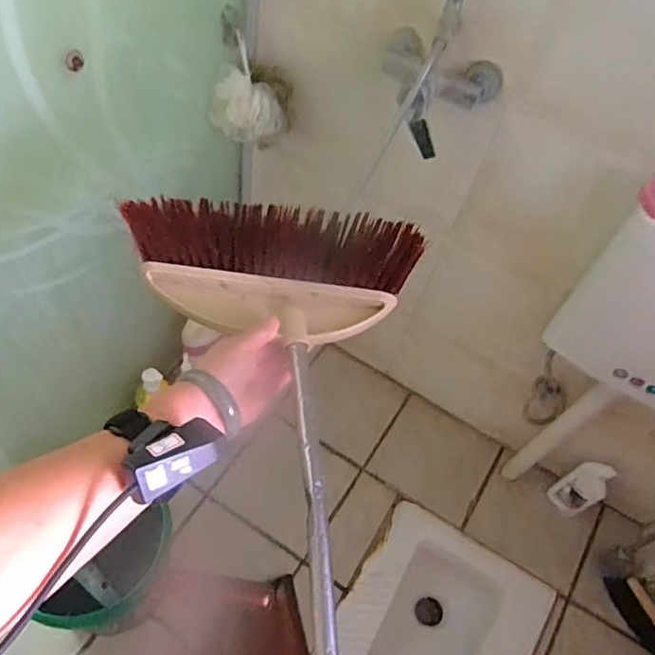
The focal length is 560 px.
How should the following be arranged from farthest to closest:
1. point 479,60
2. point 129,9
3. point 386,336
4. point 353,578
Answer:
point 386,336 → point 353,578 → point 479,60 → point 129,9

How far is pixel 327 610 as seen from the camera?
402 millimetres

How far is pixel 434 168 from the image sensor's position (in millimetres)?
1163

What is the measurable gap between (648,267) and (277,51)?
0.808 metres

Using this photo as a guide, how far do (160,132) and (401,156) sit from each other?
476 mm

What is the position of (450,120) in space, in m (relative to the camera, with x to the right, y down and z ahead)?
(0.219, -0.370, 1.079)

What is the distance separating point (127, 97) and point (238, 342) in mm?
664

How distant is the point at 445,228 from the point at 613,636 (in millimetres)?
1094

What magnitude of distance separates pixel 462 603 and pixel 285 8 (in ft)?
4.675

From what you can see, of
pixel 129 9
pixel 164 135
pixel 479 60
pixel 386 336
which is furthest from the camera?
pixel 386 336

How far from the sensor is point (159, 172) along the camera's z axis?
1137 mm

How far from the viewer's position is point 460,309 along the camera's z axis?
4.525ft

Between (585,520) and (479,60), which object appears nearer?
(479,60)

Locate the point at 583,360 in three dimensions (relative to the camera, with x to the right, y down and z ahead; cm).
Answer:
(50.7, 7.0, 114.9)

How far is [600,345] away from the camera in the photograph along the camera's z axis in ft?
3.610

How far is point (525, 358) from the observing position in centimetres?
133.0

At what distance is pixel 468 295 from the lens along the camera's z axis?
1.336 metres

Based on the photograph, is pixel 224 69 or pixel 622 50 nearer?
pixel 622 50

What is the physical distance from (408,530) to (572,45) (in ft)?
3.568

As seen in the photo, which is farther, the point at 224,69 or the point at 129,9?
the point at 224,69

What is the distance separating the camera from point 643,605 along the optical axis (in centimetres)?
137.4

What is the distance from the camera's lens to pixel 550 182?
106.6 centimetres

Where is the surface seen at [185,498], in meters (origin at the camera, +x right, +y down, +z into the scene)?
(-0.365, 0.442, 1.379)
